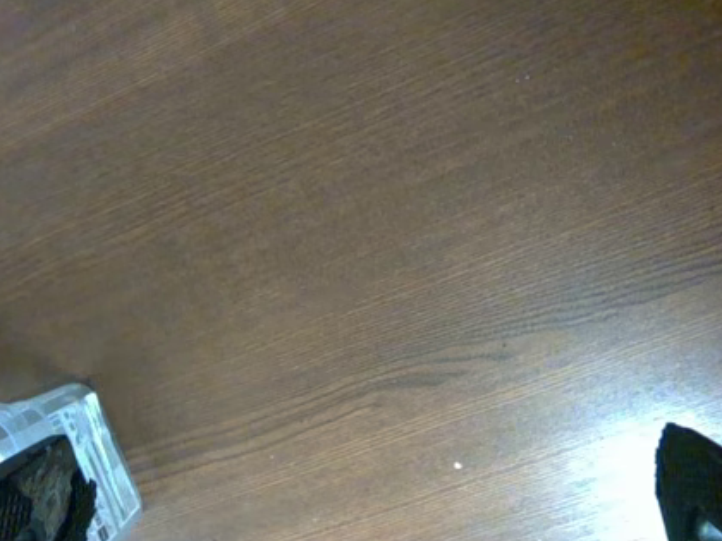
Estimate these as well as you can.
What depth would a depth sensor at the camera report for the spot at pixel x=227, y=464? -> Roughly 404 millimetres from the viewpoint.
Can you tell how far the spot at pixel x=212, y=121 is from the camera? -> Depth: 388 millimetres.
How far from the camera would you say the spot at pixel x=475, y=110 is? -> It's 376 millimetres away.
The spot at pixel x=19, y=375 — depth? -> The depth is 410 millimetres.
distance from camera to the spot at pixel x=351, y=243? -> It's about 387 millimetres away.
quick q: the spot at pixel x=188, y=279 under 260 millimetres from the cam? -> no
